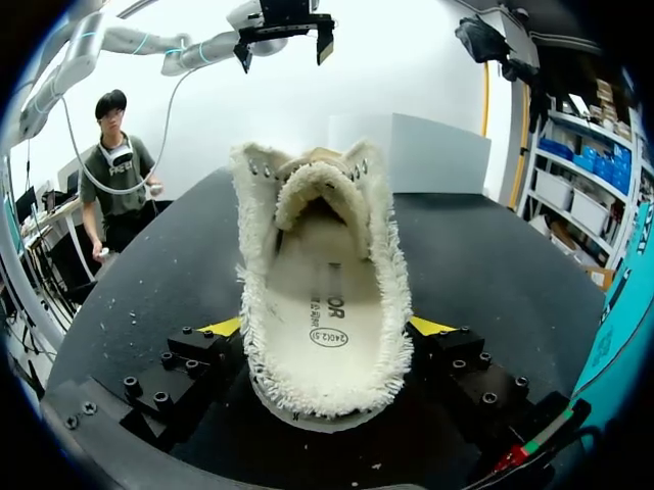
How far back from the lens is the spot at [469, 207]? Give it in inches. Answer: 12.8 in
Pick the farther one: the spot at [332, 89] or the spot at [262, 342]. Answer: the spot at [332, 89]
Is the spot at [348, 312] or is the spot at [440, 183] the farther one from the camera? Answer: the spot at [440, 183]
